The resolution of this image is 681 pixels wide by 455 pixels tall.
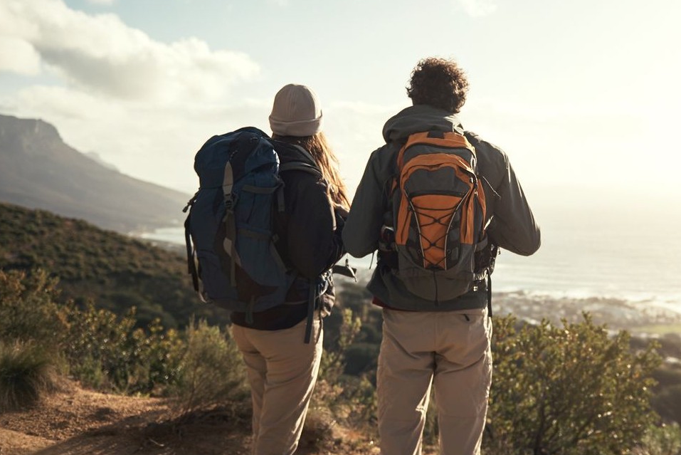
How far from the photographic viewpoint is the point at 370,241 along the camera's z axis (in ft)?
7.27

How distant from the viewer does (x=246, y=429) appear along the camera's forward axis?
396cm

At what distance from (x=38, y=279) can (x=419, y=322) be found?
676 centimetres

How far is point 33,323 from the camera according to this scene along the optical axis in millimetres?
5357

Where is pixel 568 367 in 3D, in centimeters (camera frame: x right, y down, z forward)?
(167, 102, 421)

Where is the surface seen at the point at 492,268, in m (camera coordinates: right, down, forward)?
(0.61, 0.16, 2.31)

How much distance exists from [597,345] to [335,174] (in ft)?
9.01

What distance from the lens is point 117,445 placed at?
11.9 ft

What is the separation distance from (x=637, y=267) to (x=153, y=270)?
2536 inches

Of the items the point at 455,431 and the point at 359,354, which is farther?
the point at 359,354

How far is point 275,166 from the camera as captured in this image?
232 cm

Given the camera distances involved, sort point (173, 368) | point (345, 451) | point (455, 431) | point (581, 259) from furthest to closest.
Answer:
point (581, 259) > point (173, 368) > point (345, 451) > point (455, 431)

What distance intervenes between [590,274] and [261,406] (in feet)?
232

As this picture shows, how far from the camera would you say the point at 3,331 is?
5.29 m

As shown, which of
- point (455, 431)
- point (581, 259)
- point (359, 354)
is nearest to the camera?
point (455, 431)

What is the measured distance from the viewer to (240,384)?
166 inches

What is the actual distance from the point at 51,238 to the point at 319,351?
30085 millimetres

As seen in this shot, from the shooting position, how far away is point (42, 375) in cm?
432

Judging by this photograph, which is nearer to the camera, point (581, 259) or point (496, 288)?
point (496, 288)

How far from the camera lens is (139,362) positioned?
691 cm

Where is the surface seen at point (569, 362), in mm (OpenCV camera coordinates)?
(1673, 982, 4219)

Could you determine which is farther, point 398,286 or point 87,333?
point 87,333

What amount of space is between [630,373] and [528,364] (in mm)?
776
